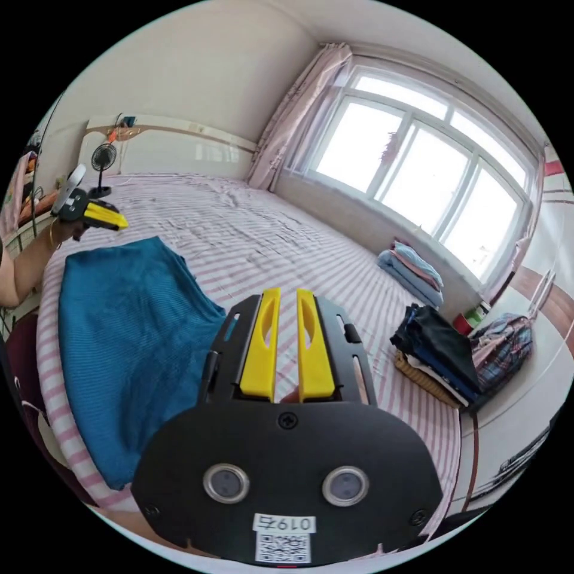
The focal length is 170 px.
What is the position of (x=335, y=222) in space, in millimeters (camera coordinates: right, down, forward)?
(543, -818, 1852)

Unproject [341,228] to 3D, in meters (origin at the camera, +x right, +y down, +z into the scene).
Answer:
(0.607, -0.747, 1.835)

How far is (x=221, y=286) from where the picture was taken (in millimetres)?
455

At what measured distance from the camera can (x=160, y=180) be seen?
1.038 metres

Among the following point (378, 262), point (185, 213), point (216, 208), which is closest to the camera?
point (185, 213)

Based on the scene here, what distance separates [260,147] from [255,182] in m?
0.500

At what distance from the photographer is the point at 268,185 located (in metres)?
2.063

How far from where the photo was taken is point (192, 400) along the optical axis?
0.684 ft

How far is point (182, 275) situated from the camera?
0.396 m

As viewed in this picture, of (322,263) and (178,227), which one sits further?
(322,263)

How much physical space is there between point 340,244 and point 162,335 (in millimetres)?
1321

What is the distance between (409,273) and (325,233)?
0.776 metres

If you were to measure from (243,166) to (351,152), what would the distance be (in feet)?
4.798

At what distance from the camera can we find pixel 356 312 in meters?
0.612

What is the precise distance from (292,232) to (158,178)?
1382mm

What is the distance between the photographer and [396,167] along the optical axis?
149.7cm

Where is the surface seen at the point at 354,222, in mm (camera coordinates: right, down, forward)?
(745, -785, 1734)

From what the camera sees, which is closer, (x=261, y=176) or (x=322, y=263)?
(x=322, y=263)

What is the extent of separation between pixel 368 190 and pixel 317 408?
2.347 meters

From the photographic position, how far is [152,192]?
806mm

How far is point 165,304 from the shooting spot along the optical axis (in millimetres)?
313

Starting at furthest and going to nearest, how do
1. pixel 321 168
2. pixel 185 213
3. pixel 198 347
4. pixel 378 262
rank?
pixel 321 168
pixel 378 262
pixel 185 213
pixel 198 347

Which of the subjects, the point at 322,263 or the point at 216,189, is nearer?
the point at 322,263
